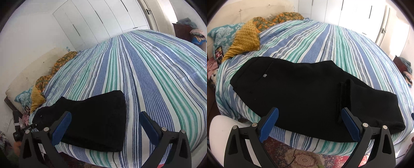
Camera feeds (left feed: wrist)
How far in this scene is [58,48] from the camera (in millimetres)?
1401

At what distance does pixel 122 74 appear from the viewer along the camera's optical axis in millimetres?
357

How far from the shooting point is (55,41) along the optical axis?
1.498 metres

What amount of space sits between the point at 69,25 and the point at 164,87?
8.931 feet

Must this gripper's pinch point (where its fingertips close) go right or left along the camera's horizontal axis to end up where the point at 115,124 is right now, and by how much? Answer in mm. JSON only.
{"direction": "right", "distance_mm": 26}

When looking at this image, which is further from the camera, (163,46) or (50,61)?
(50,61)

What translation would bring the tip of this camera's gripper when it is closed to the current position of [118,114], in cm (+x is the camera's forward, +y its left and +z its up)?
(6.8, -3.5, -2.9)

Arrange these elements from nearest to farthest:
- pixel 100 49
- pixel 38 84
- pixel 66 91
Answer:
pixel 66 91
pixel 38 84
pixel 100 49

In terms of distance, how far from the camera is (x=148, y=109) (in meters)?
0.172

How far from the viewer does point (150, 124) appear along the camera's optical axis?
0.071 m

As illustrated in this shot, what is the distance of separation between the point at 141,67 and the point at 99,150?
346 millimetres

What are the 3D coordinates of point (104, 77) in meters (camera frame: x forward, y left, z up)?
(0.406, -0.001, 0.059)

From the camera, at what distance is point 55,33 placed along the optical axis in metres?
1.491

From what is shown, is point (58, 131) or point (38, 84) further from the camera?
point (38, 84)

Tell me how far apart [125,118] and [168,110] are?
0.371 feet

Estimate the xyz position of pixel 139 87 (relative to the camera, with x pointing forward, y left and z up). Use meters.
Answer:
(0.244, -0.115, 0.004)

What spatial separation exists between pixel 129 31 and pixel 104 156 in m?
2.432

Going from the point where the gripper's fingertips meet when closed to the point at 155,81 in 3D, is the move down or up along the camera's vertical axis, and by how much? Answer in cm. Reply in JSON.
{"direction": "up", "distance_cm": 5.9}

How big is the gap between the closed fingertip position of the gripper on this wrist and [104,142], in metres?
0.081

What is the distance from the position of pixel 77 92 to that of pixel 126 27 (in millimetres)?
2203

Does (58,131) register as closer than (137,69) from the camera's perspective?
Yes

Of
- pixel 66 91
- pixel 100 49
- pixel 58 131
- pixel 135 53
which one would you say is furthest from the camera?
pixel 100 49

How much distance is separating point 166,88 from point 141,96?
83 mm

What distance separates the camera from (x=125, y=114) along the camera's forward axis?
0.621 ft

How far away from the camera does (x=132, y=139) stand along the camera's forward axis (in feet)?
0.448

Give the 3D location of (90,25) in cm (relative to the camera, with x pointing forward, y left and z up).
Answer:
(170.2, 39.2, 176.9)

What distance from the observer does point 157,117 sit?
5.87 inches
